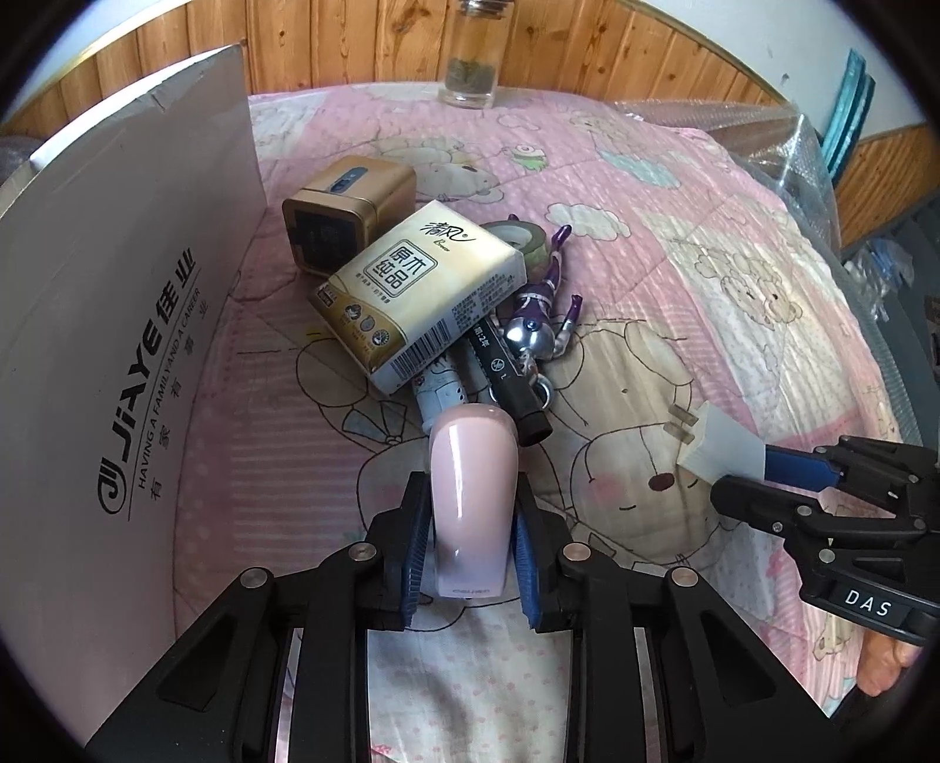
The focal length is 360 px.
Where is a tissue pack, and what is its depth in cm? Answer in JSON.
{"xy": [426, 294], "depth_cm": 12.6}
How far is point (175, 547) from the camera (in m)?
0.098
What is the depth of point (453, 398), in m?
0.137
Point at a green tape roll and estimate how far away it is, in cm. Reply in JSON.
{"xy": [520, 238], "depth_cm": 17.8}
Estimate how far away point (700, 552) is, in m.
0.125
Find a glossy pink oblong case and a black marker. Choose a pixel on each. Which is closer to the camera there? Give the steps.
Glossy pink oblong case: pixel (473, 482), depth ≈ 9.1 cm
Black marker: pixel (509, 376), depth ≈ 13.4 cm
Comparison: 9.1 < 13.4
Answer: glossy pink oblong case
